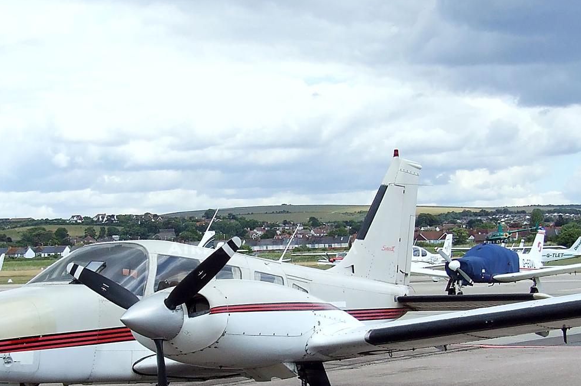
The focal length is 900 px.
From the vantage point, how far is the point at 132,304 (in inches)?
391

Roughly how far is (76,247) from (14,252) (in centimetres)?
1647

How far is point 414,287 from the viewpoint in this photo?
5489 centimetres

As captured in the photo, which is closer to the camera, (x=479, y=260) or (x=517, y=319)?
(x=517, y=319)

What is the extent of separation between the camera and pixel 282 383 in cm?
1680

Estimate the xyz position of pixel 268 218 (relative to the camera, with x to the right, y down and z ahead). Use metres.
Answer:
(-0.70, 0.83, 29.34)

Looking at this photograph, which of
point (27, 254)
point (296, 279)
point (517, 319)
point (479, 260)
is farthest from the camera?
point (479, 260)

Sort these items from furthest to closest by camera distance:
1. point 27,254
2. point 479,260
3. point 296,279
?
1. point 479,260
2. point 27,254
3. point 296,279

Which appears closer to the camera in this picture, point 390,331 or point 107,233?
point 390,331

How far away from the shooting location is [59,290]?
10.4 meters

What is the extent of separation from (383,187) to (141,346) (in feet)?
20.2

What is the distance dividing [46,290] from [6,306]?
678mm

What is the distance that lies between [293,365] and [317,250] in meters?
18.3

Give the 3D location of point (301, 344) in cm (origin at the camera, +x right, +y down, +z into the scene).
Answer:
(13, 174, 1025)

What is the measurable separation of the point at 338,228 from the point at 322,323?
2279 cm

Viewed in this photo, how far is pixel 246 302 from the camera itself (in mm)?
9972

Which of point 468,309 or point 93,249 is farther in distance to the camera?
point 468,309

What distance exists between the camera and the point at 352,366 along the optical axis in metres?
19.5

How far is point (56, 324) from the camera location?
32.9 ft

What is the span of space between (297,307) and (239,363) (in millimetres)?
964

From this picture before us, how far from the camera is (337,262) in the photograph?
15090mm

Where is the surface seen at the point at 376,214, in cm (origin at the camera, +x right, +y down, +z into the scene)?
(144, 37, 1528)

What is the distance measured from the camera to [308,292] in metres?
12.8
